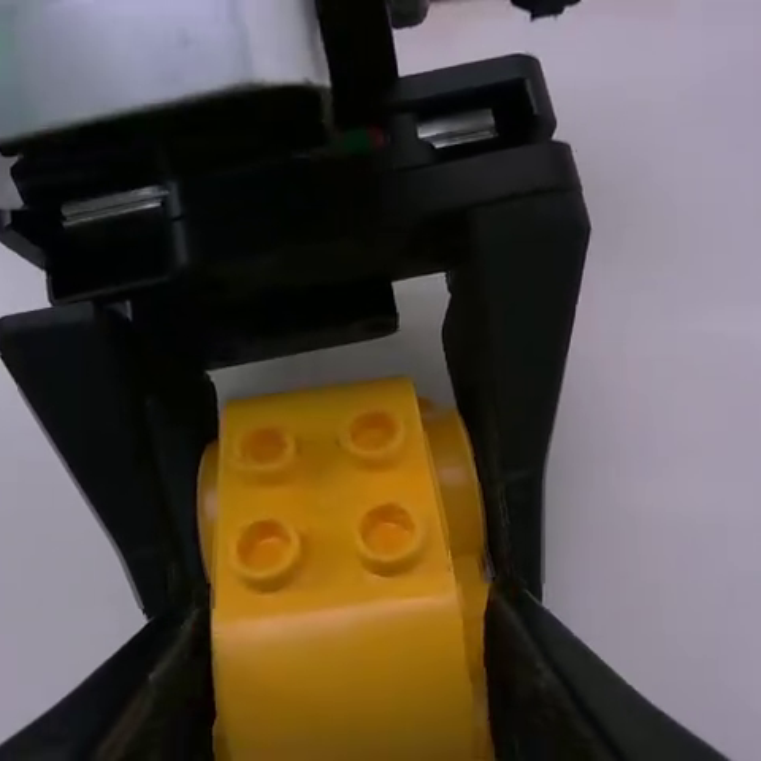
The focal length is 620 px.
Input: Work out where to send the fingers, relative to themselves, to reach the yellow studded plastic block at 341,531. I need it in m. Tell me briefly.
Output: Approximately 0.002m left, 0.010m up and 0.008m forward.
